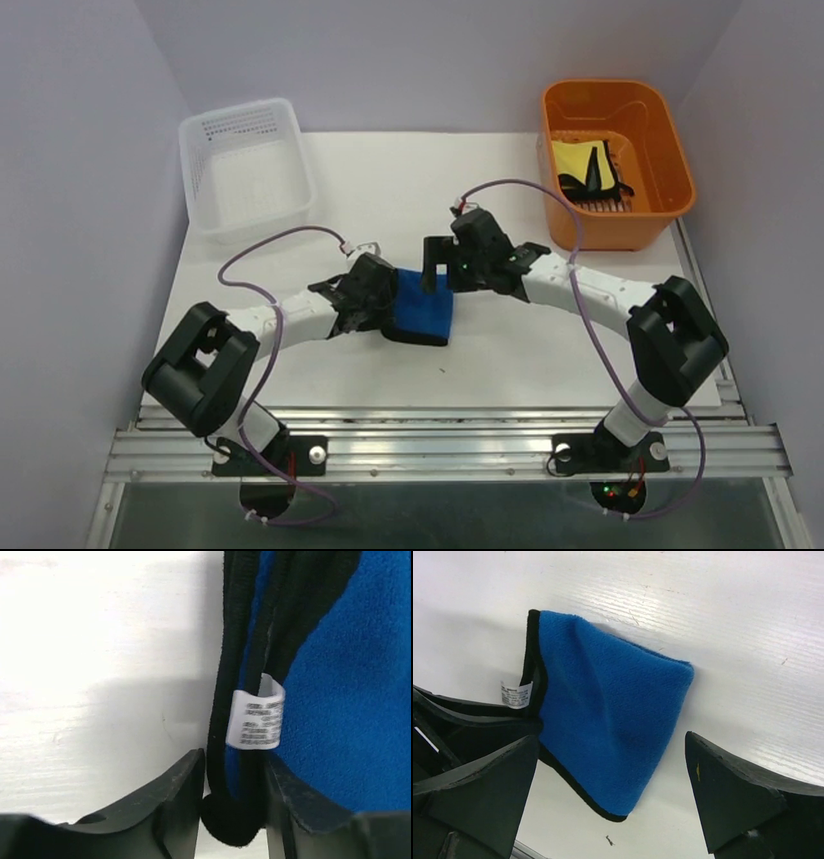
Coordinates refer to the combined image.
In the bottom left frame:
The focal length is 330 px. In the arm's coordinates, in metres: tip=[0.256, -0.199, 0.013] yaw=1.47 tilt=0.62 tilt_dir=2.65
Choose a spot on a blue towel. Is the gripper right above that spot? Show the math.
Blue towel: pixel (392, 683)
Where the gripper would land: (231, 756)
Error right in the image ≈ 0.067 m
Error up in the image ≈ 0.033 m
Image right, in the arm's axes = (cos(yaw), sin(yaw)) = (cos(1.47), sin(1.47)) = (0.101, 0.995)
Image up, in the arm's axes = (-sin(yaw), cos(yaw)) = (-0.995, 0.101)
Move = error right * image right + error up * image up = 0.067 * (0.101, 0.995) + 0.033 * (-0.995, 0.101) = (-0.026, 0.070) m
New position = tip + move = (0.256, -0.199) + (-0.026, 0.070) = (0.230, -0.129) m
Distance to move = sqrt((-0.026)^2 + 0.070^2) = 0.075 m
Lined up (within 0.02 m)? 0.075 >= 0.02, so no
